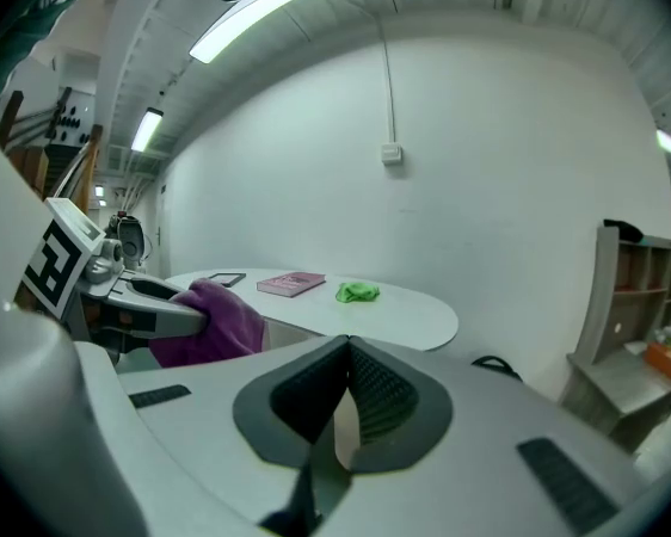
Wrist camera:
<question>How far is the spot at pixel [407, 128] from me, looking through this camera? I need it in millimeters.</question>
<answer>625 millimetres.</answer>
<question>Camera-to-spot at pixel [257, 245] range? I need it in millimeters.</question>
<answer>The camera is 1141 millimetres from the spot at pixel [257, 245].</answer>
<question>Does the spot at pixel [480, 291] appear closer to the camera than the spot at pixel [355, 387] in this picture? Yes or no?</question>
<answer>no</answer>
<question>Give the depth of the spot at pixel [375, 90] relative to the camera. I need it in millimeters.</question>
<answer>I'd say 648 millimetres.</answer>
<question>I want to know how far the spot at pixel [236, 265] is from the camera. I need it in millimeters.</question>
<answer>Looks like 1282 millimetres.</answer>
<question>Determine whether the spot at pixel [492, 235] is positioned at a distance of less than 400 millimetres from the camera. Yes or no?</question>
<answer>no</answer>
